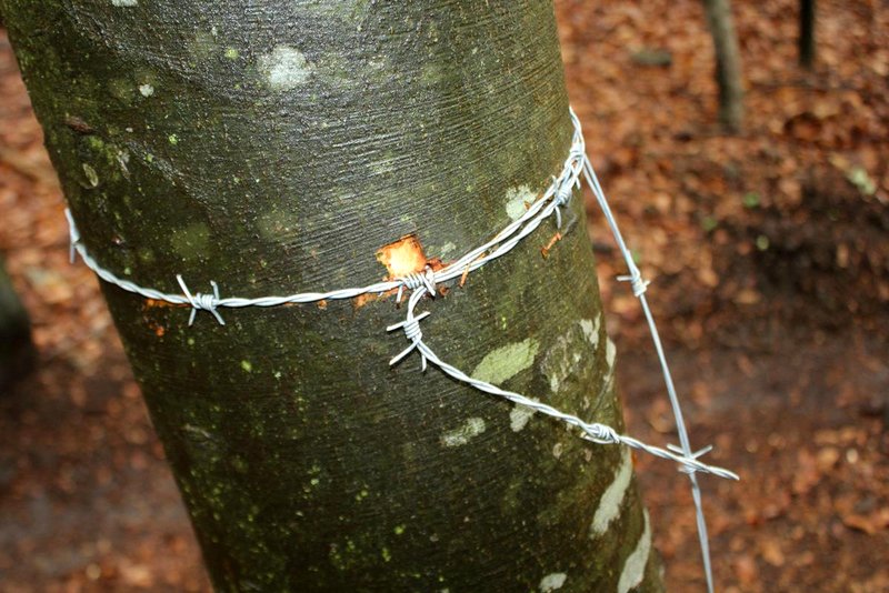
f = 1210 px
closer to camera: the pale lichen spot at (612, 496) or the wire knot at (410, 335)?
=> wire knot
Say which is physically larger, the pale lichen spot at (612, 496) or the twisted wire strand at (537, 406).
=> twisted wire strand
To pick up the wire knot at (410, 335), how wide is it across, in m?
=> 0.017
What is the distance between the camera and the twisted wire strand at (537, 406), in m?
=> 0.568
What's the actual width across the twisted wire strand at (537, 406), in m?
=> 0.005
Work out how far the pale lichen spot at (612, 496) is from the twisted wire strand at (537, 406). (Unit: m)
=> 0.081
